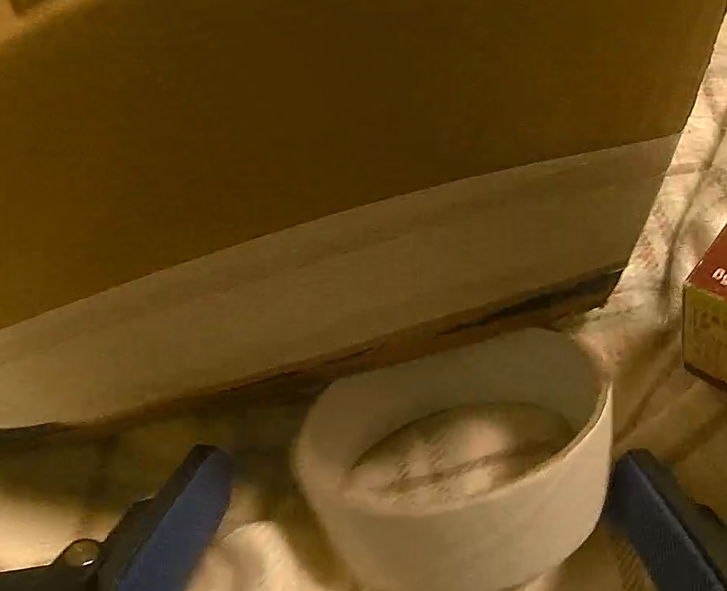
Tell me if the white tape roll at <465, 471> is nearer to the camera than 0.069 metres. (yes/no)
no
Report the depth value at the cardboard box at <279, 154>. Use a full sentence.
Seen from the camera, the cardboard box at <279, 154> lies at a depth of 0.066 metres.
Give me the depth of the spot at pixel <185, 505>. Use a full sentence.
The spot at pixel <185, 505> lies at roughly 0.090 metres from the camera.
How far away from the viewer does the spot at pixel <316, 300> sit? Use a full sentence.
Measured from the camera, the spot at pixel <316, 300> is 0.093 metres away.
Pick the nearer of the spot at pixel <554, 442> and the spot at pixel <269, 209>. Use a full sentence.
Of the spot at pixel <554, 442> and the spot at pixel <269, 209>, the camera is closer to the spot at pixel <269, 209>.
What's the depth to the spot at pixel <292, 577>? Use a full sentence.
The scene depth at the spot at pixel <292, 577> is 0.101 metres.
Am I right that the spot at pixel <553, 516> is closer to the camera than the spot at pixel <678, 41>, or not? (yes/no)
no
